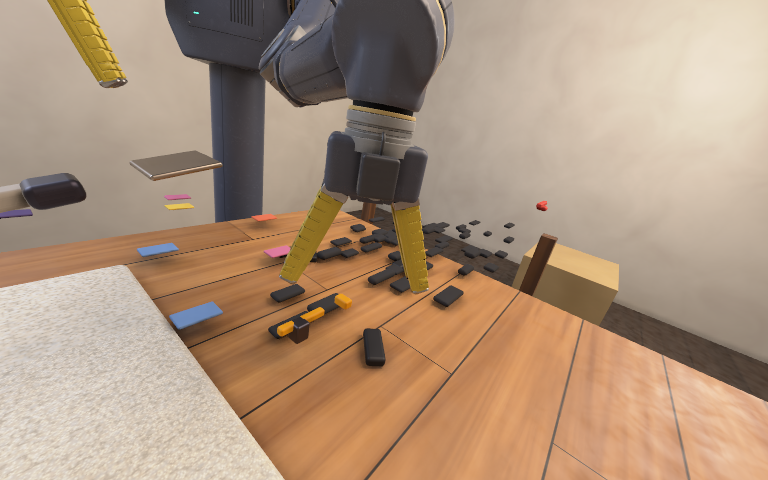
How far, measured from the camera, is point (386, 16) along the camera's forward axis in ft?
0.693

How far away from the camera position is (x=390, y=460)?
26.8cm

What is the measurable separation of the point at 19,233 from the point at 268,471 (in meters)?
2.125

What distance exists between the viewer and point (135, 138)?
166.6 cm

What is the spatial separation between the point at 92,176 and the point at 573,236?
3.276m

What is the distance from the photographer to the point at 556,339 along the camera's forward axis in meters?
0.489

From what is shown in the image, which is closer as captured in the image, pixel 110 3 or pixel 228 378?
pixel 228 378

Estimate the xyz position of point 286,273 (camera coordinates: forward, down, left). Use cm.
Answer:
(29.6, 3.4, 9.8)

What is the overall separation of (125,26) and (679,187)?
11.260 ft

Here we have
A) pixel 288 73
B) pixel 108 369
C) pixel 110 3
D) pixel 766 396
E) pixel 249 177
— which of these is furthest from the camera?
pixel 766 396

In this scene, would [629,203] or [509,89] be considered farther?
[509,89]

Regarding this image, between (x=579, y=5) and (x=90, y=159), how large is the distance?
329.7cm

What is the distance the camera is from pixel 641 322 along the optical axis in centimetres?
212.3

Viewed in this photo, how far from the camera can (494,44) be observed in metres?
2.534

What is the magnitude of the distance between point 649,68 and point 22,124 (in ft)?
11.680

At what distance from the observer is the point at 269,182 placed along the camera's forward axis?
2.413m

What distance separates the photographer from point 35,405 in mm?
240

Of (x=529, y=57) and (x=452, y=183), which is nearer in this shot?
(x=529, y=57)

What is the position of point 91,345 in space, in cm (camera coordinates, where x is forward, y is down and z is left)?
(30.0, 10.8, 29.8)

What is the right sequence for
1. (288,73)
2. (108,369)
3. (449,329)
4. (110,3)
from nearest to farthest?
1. (108,369)
2. (288,73)
3. (449,329)
4. (110,3)

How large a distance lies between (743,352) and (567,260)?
1504 mm

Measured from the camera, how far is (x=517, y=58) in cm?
244.8

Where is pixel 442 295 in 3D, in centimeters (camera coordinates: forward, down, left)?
(52.7, 10.0, -10.5)
